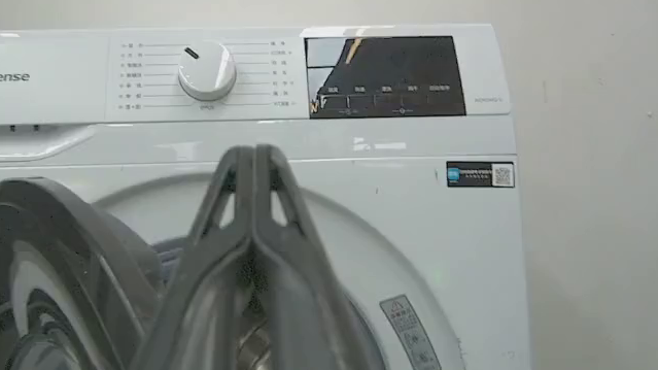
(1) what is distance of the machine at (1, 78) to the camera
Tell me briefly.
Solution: Around 0.433 m.
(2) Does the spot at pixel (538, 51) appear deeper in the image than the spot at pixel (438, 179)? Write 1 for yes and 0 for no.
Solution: 1
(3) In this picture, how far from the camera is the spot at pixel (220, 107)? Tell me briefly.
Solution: Looks like 0.470 m.
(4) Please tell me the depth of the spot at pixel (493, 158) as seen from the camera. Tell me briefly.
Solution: Roughly 0.504 m.
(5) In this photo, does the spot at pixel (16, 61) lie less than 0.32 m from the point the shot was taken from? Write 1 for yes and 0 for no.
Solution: 0
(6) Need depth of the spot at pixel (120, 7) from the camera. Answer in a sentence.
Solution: It's about 0.926 m away.
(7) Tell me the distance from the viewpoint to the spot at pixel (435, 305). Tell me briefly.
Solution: About 0.504 m.
